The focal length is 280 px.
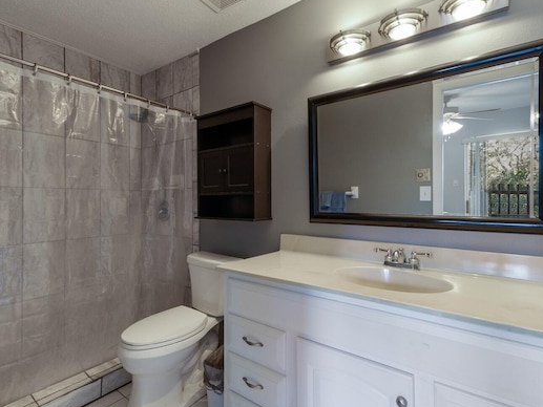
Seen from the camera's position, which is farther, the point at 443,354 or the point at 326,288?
the point at 326,288

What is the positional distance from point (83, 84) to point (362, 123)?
1.69 metres

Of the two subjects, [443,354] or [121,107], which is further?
[121,107]

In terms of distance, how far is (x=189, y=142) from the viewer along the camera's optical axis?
212cm

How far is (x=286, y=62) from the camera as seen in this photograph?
166 cm

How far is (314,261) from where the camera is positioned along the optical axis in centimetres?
137

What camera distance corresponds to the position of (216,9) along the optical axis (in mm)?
1664

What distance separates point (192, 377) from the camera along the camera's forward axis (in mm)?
1787

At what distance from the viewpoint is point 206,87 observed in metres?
2.07

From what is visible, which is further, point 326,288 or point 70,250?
point 70,250

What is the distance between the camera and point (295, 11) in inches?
64.0

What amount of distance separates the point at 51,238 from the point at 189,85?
1.42m

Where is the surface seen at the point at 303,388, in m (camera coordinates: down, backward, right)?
(0.66, -1.03, 0.11)

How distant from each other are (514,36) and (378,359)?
1.28 meters

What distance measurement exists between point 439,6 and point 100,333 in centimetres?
263

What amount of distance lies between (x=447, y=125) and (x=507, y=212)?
1.36ft

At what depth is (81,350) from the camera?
182 cm

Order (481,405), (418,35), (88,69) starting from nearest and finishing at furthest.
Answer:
(481,405), (418,35), (88,69)

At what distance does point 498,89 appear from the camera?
3.62ft

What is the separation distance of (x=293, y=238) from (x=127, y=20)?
67.4 inches

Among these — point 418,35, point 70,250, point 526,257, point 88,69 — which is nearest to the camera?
point 526,257

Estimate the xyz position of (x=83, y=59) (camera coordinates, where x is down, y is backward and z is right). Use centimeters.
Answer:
(-111, -212, -144)

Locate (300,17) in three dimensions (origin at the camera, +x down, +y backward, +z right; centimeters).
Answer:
(-108, -161, 17)
